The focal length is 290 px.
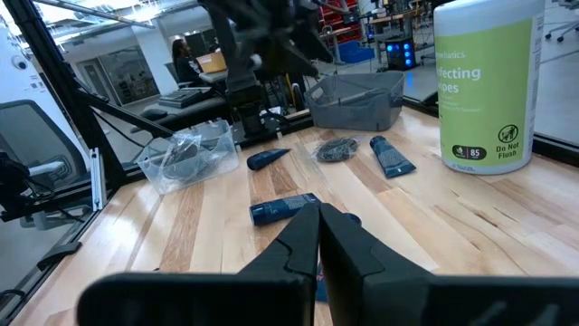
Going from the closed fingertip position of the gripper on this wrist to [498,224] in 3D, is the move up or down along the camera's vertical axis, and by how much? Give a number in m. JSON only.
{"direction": "down", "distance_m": 0.046}

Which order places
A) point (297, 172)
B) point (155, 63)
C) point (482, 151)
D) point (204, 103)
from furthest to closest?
point (155, 63), point (204, 103), point (297, 172), point (482, 151)

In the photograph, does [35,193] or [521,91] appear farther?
[35,193]

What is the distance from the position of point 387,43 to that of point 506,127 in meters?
4.927

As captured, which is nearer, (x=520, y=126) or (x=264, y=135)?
(x=520, y=126)

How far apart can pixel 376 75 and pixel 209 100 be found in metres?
0.705

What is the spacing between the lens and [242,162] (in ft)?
2.171

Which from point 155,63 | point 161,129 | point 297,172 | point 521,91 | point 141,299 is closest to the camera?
point 141,299

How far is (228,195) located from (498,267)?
0.410m

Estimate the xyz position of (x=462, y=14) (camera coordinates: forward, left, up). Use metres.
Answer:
(0.321, -0.190, 0.165)

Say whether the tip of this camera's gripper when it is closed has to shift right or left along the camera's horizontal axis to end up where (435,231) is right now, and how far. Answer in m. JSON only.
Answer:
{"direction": "right", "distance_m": 0.151}

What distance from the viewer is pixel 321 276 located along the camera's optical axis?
11.44 inches

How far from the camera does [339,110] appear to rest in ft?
2.116

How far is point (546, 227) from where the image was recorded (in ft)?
0.958

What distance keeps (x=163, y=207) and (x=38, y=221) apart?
44.3 cm

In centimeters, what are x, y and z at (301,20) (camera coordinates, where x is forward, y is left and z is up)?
(45.3, -1.7, 22.2)

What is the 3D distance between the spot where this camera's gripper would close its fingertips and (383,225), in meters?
0.274

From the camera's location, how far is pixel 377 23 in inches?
198.41

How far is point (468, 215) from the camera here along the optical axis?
33.5 centimetres

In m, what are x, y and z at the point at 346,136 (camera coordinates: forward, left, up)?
(0.646, -0.124, 0.061)

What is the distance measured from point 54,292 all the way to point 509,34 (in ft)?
2.138

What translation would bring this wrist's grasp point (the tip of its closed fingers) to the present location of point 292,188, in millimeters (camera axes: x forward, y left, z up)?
(388, 7, -23)

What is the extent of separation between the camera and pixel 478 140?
0.375 m

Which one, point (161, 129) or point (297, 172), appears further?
point (161, 129)

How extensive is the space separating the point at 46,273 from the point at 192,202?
0.240 meters

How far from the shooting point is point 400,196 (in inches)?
15.79

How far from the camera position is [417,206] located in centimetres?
37.1
